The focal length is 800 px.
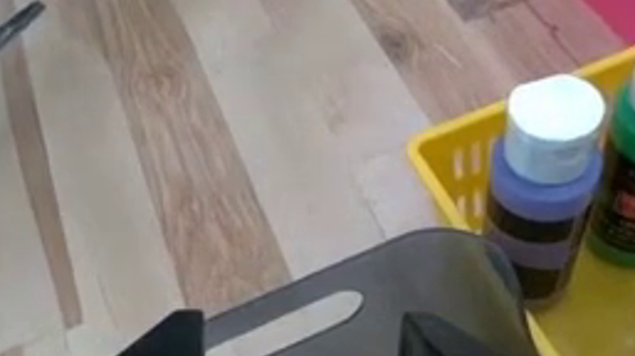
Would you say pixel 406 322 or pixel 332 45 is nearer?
pixel 406 322

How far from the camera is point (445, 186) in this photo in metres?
0.319

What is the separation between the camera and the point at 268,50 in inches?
16.77

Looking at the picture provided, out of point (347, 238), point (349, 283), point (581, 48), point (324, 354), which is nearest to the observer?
point (349, 283)

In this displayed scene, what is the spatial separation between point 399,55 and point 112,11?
0.171 m

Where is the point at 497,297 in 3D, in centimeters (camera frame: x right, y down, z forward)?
(5.6, 3.8, 25.9)

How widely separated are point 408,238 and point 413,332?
152mm

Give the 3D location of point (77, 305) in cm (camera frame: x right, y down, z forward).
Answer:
(-10.5, 5.6, 34.2)

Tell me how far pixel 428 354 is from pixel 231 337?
0.160 meters

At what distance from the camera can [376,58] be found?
1.359 feet

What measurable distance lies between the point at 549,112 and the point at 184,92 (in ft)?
0.717

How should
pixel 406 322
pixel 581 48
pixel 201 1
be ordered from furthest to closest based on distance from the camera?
pixel 201 1 > pixel 581 48 > pixel 406 322

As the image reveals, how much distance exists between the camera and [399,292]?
26.6 centimetres

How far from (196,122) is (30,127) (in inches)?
3.59

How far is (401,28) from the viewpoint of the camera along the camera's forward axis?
0.425m

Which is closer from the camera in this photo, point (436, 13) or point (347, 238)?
point (347, 238)

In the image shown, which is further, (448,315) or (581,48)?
(581,48)

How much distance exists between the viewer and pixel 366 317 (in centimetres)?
27.0

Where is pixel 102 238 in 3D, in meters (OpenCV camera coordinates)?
(-0.100, 0.028, 0.363)

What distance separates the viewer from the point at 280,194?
14.49 inches

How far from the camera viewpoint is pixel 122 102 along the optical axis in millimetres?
415

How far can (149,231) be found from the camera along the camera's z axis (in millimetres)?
363

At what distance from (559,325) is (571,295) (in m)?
0.014
